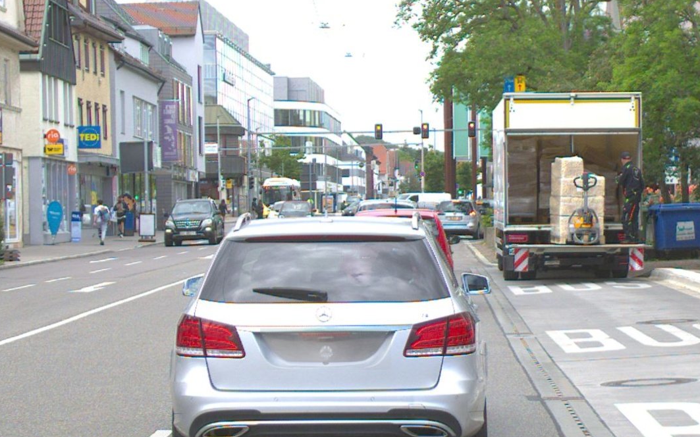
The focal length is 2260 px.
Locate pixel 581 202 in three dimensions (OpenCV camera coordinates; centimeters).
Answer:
(411, -28, 4015)

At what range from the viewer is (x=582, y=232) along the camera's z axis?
4013 cm

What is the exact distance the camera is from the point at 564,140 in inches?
1875

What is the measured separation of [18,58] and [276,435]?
62878 millimetres

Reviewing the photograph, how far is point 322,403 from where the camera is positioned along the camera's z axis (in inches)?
467

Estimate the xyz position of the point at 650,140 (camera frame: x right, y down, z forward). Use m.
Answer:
(6.48, -1.68, 48.76)

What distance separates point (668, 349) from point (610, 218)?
1750 cm

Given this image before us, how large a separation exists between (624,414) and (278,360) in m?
5.00

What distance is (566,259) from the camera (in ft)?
136

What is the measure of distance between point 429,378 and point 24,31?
62.0 m

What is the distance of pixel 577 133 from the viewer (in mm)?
47615

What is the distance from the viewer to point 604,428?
605 inches

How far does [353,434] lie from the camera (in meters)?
11.8

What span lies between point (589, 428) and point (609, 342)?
29.1 ft

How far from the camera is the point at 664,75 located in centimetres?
4722

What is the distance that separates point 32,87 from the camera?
76.5m

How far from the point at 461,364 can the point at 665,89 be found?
119 feet

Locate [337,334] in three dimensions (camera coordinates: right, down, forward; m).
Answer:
(-0.07, 0.60, 11.90)
